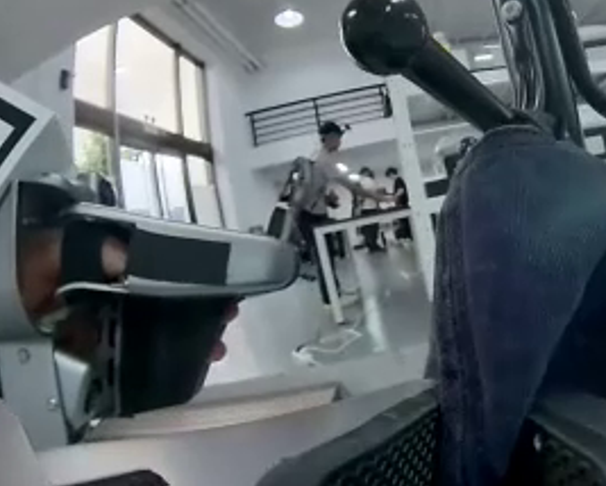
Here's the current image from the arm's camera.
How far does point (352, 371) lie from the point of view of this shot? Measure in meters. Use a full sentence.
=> The estimated depth of point (352, 371) from the camera is 1.758 m.
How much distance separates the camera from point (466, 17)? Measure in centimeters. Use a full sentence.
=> Looking through the camera, point (466, 17) is about 122.4 cm away.
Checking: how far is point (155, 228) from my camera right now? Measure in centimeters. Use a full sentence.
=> Point (155, 228) sits 16.2 cm from the camera.
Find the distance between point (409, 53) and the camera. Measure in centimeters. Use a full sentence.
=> Point (409, 53) appears at a camera distance of 7.8 cm.
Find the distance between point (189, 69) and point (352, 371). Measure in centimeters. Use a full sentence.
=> Point (352, 371) lies at a distance from point (189, 69) of about 622.8 cm.
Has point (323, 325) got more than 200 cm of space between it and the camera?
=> Yes.
